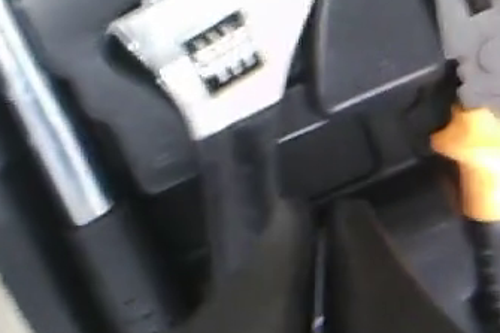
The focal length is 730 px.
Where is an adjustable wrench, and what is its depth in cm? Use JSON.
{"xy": [215, 35], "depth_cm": 16.6}
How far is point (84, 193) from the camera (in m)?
0.174
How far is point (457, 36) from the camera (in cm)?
18.2
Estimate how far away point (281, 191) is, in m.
0.195
